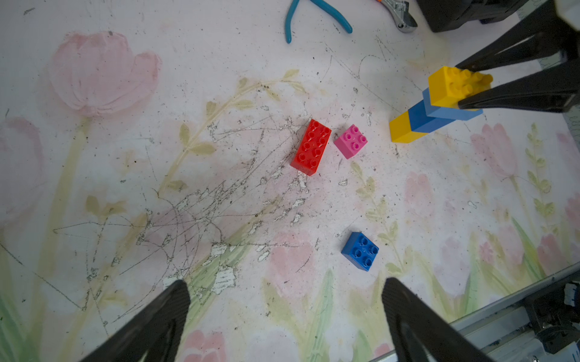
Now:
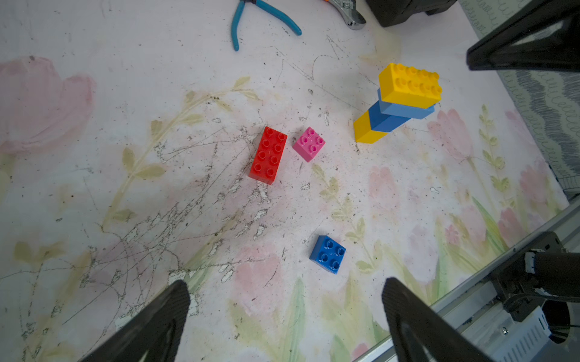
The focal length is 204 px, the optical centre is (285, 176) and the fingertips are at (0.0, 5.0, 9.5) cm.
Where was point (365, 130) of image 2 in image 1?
[404, 130]
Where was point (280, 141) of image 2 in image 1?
[324, 134]
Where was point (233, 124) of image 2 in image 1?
[280, 113]
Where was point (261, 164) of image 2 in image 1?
[305, 155]
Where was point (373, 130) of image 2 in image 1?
[414, 132]
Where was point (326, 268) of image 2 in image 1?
[358, 264]
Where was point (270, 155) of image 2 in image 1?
[314, 147]
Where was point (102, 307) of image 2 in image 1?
[153, 265]
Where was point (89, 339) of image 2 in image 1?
[141, 292]
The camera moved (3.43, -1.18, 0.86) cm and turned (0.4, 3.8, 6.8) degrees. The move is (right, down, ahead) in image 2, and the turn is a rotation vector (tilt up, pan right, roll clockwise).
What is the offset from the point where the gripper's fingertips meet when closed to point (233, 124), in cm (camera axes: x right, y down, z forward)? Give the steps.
Match in image 1: (280, 113)
Lens distortion: small
With the camera's turn undone = (280, 113) rotated by (-0.4, -3.8, -6.8) degrees = (259, 116)
Shift in x = 259 - 233 = 26 px
Pixels from centre = 259 - 285 = -26 px
Depth = (focal length * move right - pixels from centre * move ahead) / shift = (204 * 3.43 - (-26) * 0.86) / 26 = (699.72 - (-22.36)) / 26 = 722.08 / 26 = 27.8 cm
Right of the camera ~ -7.1 cm
Down from the camera ~ -6.6 cm
From the fingertips = (right, down, depth) - fingertips = (-7.1, -6.6, 27.8) - (0.0, 5.0, 9.5) = (-7.1, -11.6, 18.3) cm
Between the fingers? no
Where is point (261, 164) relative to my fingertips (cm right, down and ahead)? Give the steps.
Match in image 1: (305, 155)
Lens distortion: small
With the camera's turn undone = (305, 155) rotated by (-0.4, -3.8, -6.8) degrees = (289, 155)
Shift in x = 289 - 261 = 28 px
Pixels from centre = 289 - 285 = 4 px
Depth = (focal length * move right - pixels from centre * move ahead) / shift = (204 * 3.43 - 4 * 0.86) / 28 = (699.72 - 3.44) / 28 = 696.28 / 28 = 24.9 cm
Right of the camera ~ -3.0 cm
Down from the camera ~ -1.3 cm
From the fingertips = (right, down, depth) - fingertips = (-3.0, -1.3, 24.9) - (0.0, 5.0, 9.5) = (-3.0, -6.3, 15.4) cm
Between the fingers? no
